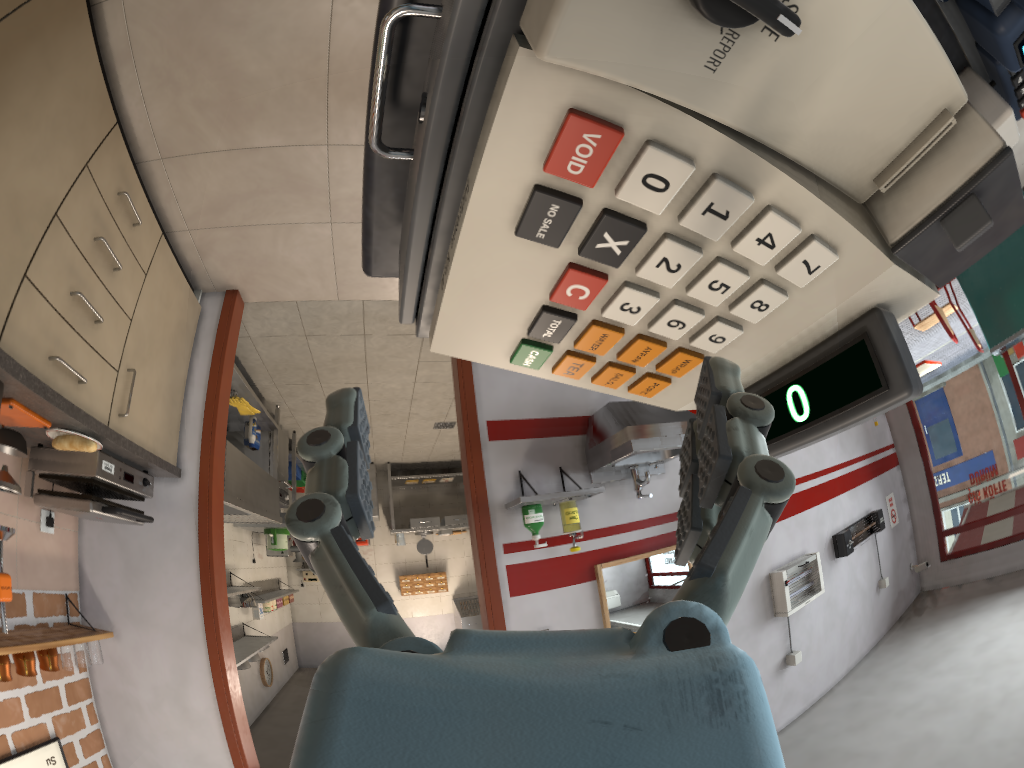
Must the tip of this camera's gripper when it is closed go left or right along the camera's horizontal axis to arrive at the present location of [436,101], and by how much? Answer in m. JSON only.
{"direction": "left", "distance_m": 0.040}

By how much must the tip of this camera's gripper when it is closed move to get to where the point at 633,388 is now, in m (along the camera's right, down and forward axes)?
(0.092, -0.005, 0.182)

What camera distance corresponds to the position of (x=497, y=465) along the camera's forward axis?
1638 mm

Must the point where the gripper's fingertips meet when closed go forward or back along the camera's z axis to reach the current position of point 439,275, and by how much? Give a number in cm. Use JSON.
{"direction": "forward", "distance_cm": 11.5}

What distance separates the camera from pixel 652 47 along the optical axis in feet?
0.32

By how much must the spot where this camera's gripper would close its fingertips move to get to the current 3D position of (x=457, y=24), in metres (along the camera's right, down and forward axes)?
(-0.028, -0.150, -0.025)

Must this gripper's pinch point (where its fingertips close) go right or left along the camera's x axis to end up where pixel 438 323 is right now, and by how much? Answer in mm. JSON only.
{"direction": "left", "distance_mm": 57}

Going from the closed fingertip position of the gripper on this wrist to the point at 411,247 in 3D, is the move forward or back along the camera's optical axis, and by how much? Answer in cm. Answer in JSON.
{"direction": "forward", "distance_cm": 10.0}

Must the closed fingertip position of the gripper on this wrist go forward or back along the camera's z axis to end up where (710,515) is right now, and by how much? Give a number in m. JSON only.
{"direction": "back", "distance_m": 0.041}

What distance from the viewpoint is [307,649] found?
13.519ft

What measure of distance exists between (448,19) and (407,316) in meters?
0.22

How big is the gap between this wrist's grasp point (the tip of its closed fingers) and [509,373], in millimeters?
1677

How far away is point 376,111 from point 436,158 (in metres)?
0.06

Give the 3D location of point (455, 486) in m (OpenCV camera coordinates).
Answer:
(-0.779, 1.413, 5.597)

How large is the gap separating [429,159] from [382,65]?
0.218ft

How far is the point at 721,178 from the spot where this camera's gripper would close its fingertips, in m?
0.13

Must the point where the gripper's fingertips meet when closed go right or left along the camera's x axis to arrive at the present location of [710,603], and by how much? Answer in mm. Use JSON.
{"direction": "right", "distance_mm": 28}

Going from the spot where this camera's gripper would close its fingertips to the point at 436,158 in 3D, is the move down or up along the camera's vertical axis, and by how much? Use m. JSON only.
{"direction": "up", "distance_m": 0.122}

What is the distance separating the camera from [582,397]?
1880 mm

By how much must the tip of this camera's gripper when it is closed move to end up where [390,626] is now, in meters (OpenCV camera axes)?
(-0.030, 0.039, -0.075)
